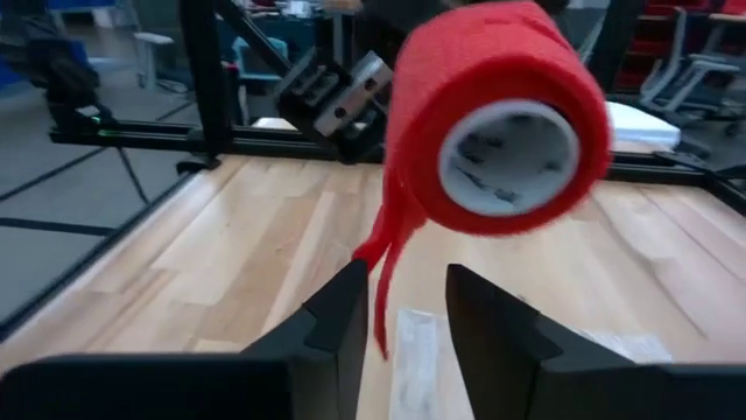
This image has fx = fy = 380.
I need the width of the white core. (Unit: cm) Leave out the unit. 3.0
